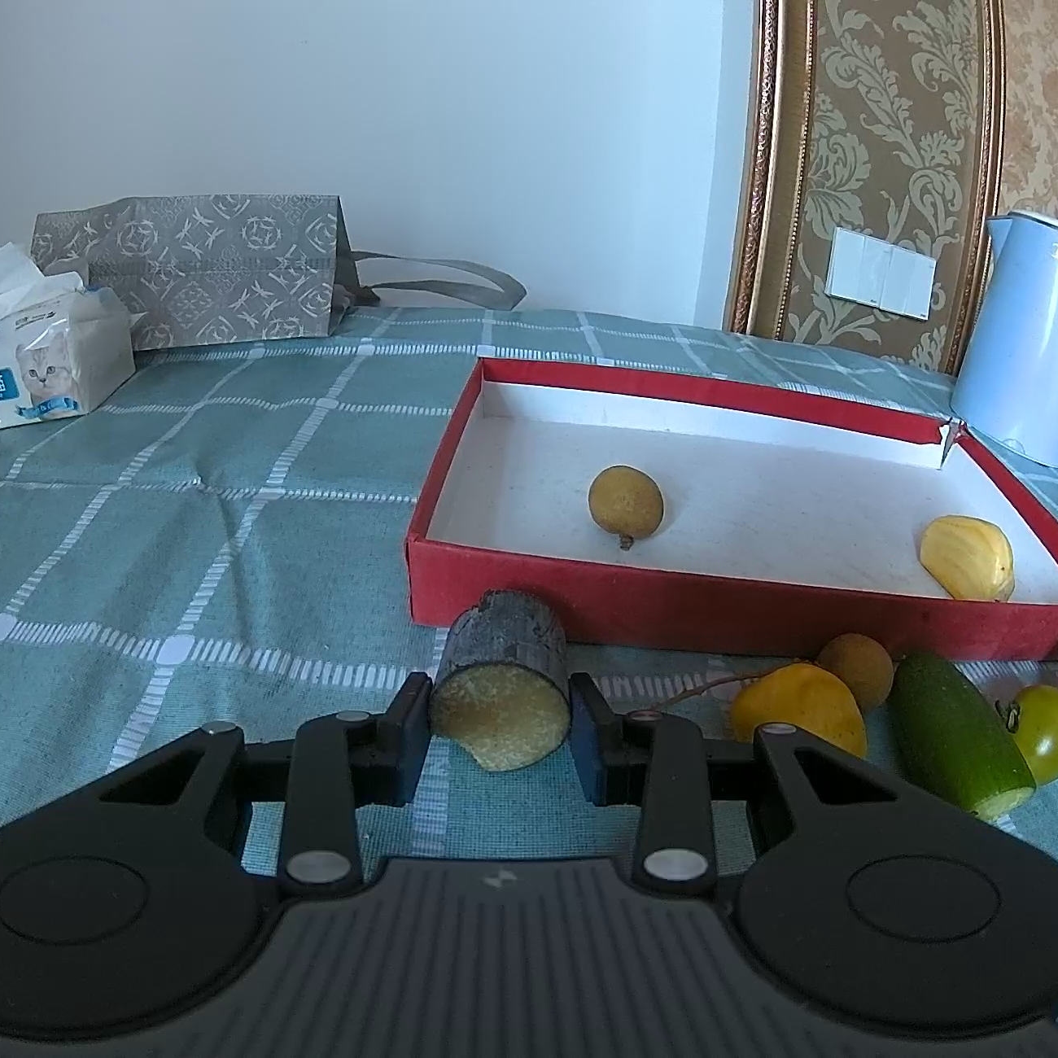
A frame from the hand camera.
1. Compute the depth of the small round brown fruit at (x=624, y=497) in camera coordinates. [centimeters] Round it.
23 centimeters
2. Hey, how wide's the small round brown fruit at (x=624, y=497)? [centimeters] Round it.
3 centimeters
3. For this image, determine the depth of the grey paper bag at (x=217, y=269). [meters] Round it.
0.42 meters
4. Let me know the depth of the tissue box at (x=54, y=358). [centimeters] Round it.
31 centimeters
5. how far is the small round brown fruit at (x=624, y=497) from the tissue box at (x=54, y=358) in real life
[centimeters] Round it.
37 centimeters
